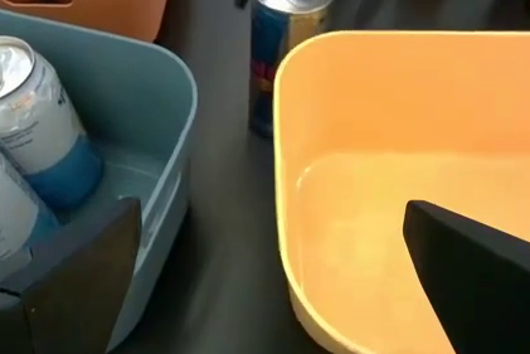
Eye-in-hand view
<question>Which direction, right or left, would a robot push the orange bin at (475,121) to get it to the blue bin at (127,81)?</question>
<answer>Left</answer>
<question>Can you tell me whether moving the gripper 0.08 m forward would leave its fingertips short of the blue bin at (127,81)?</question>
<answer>Yep</answer>
